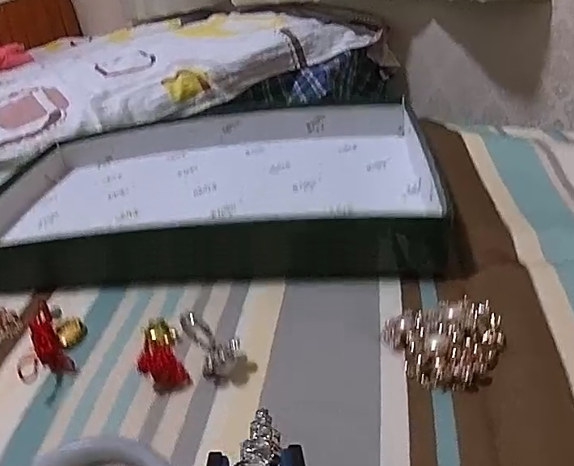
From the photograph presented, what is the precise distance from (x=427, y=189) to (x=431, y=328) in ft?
0.410

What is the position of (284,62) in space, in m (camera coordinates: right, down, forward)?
(-0.001, -0.328, 0.908)

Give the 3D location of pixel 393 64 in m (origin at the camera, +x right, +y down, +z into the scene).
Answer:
(0.231, -0.376, 1.026)

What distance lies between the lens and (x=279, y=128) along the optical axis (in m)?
0.423

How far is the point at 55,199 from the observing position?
401 mm

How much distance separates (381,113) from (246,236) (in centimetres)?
22.1

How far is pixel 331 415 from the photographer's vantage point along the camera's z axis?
16.9 centimetres

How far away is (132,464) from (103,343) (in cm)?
7.8

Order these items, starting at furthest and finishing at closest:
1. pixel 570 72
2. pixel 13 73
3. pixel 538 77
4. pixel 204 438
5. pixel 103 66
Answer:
1. pixel 13 73
2. pixel 103 66
3. pixel 538 77
4. pixel 570 72
5. pixel 204 438

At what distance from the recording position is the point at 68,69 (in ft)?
3.121

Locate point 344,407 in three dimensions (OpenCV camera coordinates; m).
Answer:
(0.022, 0.063, 0.172)

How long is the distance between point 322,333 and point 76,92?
0.768 meters

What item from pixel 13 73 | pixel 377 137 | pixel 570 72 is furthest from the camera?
pixel 13 73

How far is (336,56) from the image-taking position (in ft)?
3.098

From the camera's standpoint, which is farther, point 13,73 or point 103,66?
point 13,73

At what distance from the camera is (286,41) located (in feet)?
3.010

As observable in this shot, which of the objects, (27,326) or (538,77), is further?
(538,77)

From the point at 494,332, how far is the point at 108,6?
2503mm

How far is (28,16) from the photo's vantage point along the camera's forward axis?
2297 millimetres

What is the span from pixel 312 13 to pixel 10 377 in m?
1.079

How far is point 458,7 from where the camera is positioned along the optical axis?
849 millimetres

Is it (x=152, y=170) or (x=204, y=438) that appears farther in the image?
(x=152, y=170)

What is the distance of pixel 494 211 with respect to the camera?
0.944 feet
